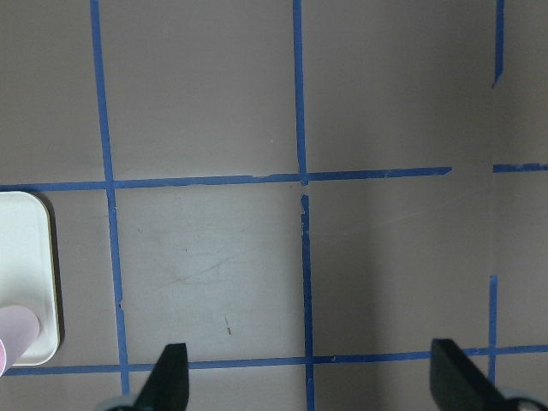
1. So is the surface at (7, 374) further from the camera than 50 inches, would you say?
No
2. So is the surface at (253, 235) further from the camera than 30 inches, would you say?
No
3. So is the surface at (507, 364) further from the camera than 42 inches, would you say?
No
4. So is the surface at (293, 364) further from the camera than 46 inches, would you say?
No
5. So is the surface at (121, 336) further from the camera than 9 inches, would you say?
Yes
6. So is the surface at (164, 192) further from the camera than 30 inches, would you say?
No
